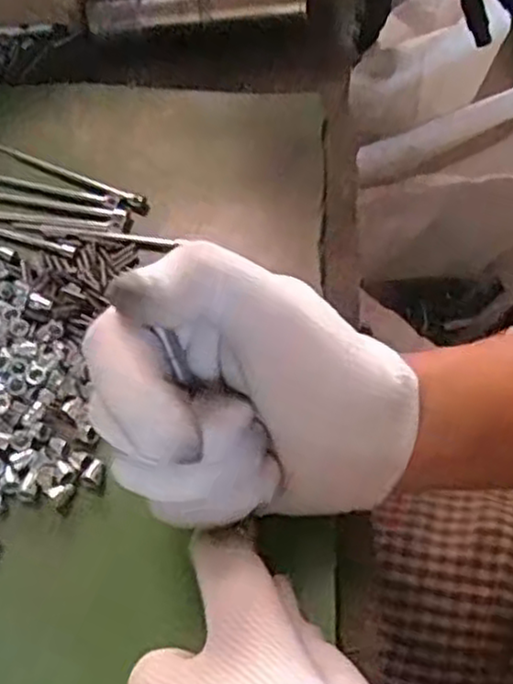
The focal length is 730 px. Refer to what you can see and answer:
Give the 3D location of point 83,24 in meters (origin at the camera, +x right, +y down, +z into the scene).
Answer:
(-0.098, -0.180, 0.404)

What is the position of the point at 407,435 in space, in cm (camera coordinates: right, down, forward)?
(5.0, 3.0, 24.0)

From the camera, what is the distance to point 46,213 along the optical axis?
1.159 feet

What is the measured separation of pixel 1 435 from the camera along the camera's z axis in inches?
11.90

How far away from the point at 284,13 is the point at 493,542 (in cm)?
30.8

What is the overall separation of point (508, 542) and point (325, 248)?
0.190 meters

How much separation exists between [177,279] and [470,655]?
27.6 cm

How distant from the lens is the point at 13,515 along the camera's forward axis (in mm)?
294

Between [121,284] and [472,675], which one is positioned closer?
[121,284]

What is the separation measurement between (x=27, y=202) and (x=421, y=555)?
27.2cm

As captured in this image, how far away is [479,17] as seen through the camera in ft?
1.187

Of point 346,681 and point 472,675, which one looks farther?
point 472,675

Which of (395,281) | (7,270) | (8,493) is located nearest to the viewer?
(8,493)

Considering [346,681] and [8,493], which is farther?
[8,493]

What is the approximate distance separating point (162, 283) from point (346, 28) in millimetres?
267

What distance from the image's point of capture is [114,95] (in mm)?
377

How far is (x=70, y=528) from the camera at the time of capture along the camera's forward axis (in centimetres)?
29.1

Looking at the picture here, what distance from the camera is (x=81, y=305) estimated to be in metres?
0.326

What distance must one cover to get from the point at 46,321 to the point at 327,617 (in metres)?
0.168

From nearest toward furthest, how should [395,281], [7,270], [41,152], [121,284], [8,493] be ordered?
1. [121,284]
2. [8,493]
3. [7,270]
4. [41,152]
5. [395,281]

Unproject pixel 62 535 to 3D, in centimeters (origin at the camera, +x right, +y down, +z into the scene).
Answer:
(-7.4, 7.4, 29.1)

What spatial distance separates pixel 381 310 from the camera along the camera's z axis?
61.5 centimetres

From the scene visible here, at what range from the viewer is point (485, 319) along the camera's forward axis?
71.7 cm
